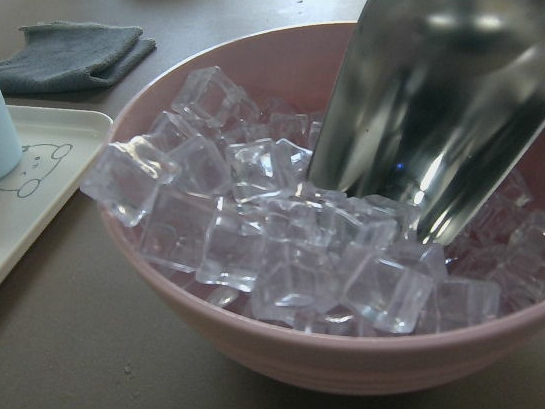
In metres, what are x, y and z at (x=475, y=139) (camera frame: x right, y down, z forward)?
(0.081, -0.026, 0.182)

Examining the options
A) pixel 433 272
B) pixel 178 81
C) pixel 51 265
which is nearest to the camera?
pixel 433 272

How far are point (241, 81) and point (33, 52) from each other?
1.099 feet

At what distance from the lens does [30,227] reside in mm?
286

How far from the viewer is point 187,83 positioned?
0.228 m

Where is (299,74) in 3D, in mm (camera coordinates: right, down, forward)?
(15, -73, 261)

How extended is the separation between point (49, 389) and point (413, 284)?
0.573ft

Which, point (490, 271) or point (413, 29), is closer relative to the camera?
point (490, 271)

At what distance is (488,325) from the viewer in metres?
0.115

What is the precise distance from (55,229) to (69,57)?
0.237 m

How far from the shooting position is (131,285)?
0.853 ft

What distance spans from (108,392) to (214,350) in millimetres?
51

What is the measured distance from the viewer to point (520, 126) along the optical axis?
0.177 m

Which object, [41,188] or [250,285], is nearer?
[250,285]

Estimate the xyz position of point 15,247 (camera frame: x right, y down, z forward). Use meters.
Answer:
(-0.149, 0.025, 0.274)

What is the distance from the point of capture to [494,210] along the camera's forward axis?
19.5 cm

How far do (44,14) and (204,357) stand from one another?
533 mm

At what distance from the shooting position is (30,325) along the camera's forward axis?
24.7 cm

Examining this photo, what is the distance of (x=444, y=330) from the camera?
0.148m

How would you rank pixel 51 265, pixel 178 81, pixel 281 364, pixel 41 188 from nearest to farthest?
pixel 281 364 < pixel 178 81 < pixel 51 265 < pixel 41 188

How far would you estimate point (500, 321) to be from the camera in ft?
0.378

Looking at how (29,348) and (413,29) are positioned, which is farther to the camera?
(29,348)

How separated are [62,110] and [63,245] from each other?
14.6 centimetres
